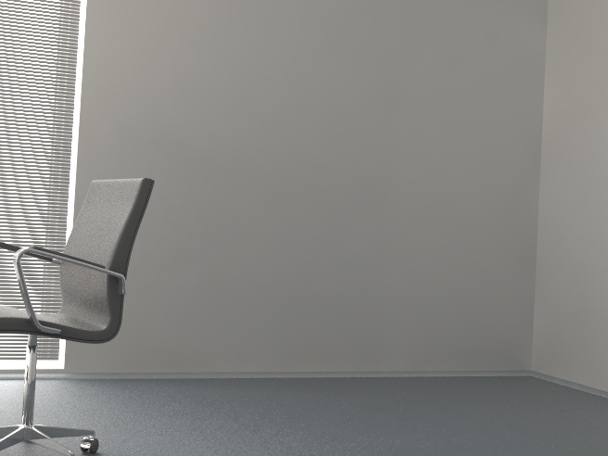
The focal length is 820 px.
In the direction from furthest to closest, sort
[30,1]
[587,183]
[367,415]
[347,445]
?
[587,183]
[30,1]
[367,415]
[347,445]

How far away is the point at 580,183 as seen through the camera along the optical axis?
534 centimetres

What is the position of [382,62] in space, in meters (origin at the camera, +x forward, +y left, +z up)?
(5.20, -0.49, 1.04)

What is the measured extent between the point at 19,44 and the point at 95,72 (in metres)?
0.44

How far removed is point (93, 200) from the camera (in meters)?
3.23

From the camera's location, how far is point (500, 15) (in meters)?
5.55

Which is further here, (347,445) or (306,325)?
(306,325)

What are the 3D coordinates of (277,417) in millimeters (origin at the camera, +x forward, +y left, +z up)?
(3901, 127, -891)

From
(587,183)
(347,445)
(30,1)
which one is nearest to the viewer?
(347,445)

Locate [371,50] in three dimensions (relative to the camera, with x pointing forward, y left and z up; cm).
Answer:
(517, -42, 111)

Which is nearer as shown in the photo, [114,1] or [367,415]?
[367,415]

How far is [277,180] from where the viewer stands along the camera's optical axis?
493cm

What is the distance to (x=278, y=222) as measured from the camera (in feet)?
16.2

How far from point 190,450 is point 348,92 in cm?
265

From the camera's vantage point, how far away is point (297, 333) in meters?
5.01

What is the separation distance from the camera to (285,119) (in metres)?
4.94

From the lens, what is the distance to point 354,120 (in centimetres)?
513

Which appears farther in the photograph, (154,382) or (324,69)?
(324,69)

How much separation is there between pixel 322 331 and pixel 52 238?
1.71m

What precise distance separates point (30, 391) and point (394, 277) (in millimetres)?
2816

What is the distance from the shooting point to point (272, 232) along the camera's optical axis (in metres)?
4.92

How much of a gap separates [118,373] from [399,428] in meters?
1.63

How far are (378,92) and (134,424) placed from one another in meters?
2.64
